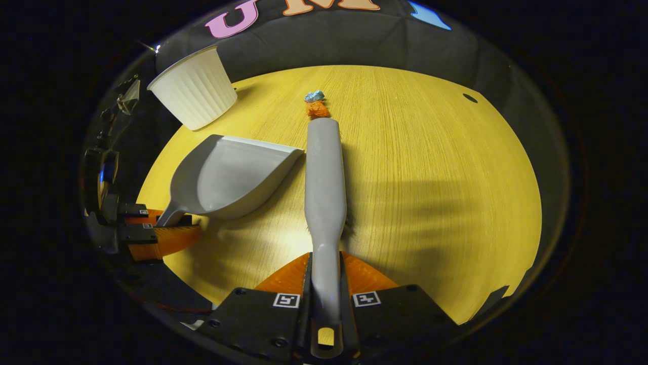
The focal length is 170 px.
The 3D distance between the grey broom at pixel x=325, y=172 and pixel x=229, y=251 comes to 15.8 cm.
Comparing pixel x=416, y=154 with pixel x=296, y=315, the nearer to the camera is pixel x=296, y=315.
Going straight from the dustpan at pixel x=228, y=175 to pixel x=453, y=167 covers 32.9 cm.
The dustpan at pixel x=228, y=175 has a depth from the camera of 22.1 cm.
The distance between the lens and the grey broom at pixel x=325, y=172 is 13.2 cm.
